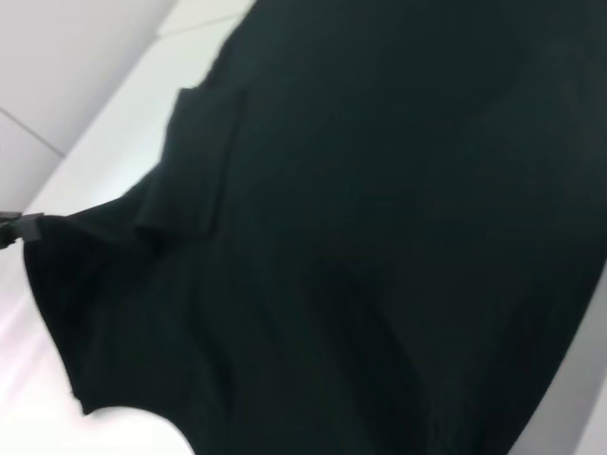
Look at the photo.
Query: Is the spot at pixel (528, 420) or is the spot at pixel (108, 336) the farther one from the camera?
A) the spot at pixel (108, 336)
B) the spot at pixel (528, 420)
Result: A
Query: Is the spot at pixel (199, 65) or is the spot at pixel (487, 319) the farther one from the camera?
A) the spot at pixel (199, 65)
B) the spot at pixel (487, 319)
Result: A
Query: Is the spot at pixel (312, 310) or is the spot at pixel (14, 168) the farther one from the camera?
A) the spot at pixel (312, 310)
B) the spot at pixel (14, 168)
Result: B
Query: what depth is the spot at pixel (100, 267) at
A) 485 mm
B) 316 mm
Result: A
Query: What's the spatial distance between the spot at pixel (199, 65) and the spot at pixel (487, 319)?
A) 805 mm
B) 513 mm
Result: B
